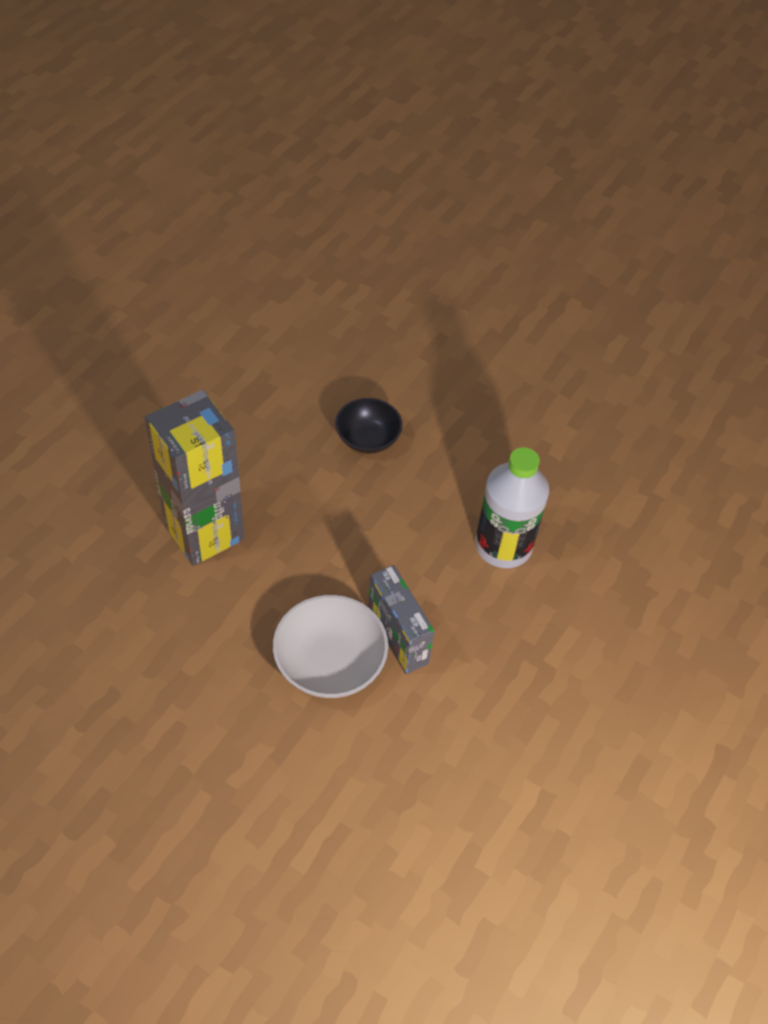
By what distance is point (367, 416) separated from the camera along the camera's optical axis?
1.374 m

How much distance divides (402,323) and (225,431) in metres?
0.437

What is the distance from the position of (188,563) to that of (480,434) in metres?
0.384

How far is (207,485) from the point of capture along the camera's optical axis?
1.157m

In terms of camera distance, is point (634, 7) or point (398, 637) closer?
point (398, 637)

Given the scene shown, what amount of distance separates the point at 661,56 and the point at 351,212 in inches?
25.21

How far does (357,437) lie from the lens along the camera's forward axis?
4.466ft

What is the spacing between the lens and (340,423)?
1.352 metres

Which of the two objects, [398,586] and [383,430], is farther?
[383,430]

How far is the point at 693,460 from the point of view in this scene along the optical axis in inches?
54.03

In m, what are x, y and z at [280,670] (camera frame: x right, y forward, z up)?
(-0.104, 1.150, -0.159)

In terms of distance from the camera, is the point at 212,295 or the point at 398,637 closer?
the point at 398,637

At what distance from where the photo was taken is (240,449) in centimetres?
134.7

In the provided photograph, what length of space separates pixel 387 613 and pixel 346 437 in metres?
0.273

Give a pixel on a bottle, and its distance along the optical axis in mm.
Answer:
(512, 510), 1182 mm

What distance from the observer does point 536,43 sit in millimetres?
1852

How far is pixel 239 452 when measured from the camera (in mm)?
1345

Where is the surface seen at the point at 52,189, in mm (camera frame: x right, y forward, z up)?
(-462, 1592, 449)
